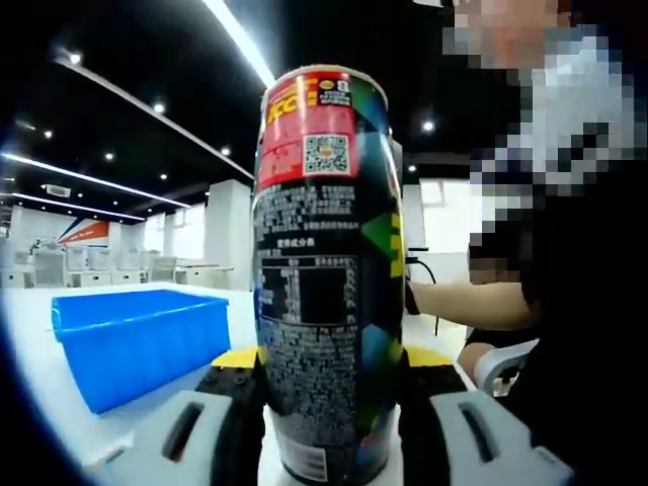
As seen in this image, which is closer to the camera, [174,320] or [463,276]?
[174,320]

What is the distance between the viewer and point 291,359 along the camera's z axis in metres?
0.068

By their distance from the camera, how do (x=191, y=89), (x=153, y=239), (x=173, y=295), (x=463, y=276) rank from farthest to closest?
(x=153, y=239), (x=463, y=276), (x=191, y=89), (x=173, y=295)

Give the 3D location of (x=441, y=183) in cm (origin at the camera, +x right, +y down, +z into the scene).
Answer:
(235.1, -134.6, 403.0)

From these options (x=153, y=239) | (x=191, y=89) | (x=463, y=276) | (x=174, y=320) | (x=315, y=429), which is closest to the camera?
(x=315, y=429)

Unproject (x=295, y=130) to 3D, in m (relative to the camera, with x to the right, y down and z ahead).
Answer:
(-0.014, -0.044, 0.071)

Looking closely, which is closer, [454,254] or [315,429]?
[315,429]

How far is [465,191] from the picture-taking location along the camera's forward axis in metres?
3.909

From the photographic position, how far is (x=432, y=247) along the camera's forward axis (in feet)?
13.066

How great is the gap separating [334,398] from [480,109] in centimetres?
346.3

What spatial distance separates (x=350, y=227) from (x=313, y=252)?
0.014 m

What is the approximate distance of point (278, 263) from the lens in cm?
7.0

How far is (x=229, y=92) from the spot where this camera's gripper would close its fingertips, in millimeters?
2932

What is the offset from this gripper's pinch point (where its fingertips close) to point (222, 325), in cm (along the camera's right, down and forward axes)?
(-13.9, 5.1, 11.1)

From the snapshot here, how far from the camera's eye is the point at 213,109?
2.137m

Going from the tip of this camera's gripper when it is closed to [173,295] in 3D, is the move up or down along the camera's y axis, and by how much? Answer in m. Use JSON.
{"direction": "down", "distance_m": 0.029}

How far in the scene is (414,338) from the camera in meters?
0.287

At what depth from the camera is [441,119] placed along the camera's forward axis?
8.086 ft

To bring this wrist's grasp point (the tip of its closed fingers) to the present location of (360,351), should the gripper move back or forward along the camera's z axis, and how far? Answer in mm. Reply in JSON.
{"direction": "back", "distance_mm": 58}

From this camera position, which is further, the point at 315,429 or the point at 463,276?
the point at 463,276

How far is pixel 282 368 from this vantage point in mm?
69

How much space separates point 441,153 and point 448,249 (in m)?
1.917

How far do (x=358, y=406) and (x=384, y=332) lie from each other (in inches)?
1.25

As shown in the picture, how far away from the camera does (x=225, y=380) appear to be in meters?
0.070

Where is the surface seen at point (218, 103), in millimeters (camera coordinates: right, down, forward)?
(-1500, -1873, 2045)

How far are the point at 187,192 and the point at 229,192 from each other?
1387mm

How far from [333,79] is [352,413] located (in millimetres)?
137
